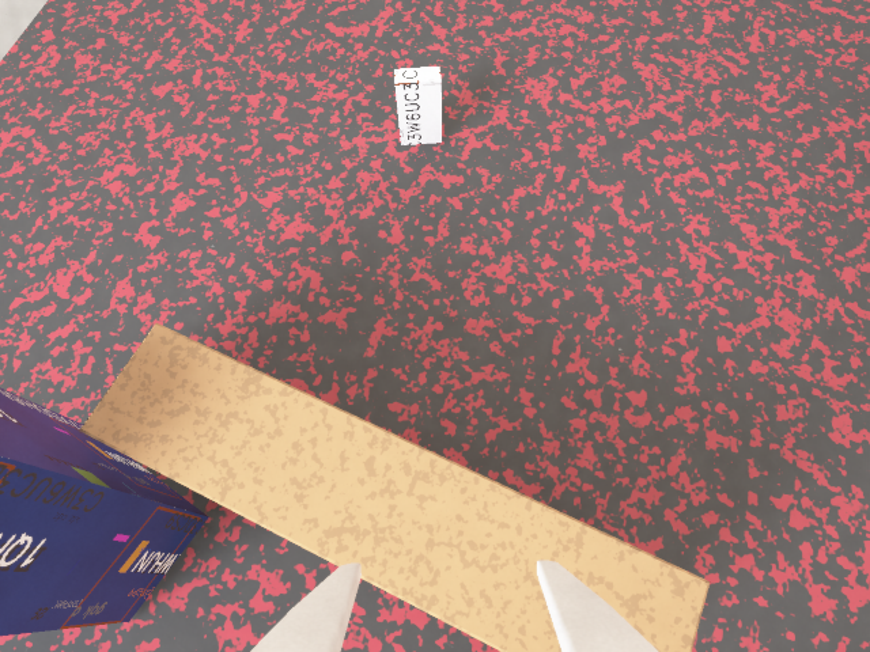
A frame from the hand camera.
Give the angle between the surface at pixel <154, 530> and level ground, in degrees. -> 90°.
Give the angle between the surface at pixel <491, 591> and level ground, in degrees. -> 0°.
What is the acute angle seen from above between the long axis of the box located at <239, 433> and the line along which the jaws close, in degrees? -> 26°.
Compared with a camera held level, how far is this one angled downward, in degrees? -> 66°.
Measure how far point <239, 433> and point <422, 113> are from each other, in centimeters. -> 23.1cm.
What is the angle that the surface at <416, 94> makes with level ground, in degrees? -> 90°.
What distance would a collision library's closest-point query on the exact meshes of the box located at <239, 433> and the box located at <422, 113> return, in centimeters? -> 18.4cm.
